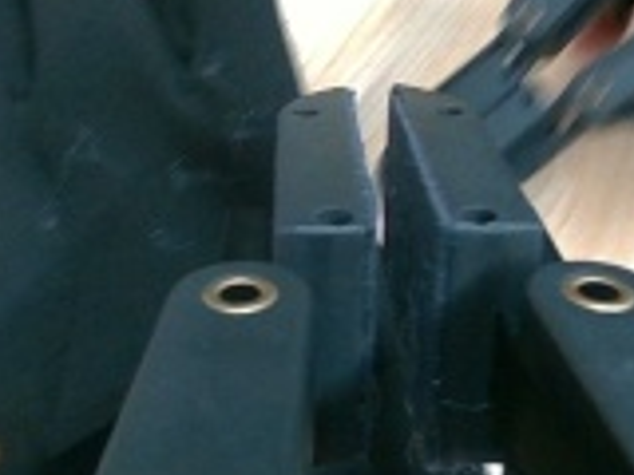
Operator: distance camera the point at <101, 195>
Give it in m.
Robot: 0.190 metres
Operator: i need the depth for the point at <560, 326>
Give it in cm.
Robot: 7.4 centimetres
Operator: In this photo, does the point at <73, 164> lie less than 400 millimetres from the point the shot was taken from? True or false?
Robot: true
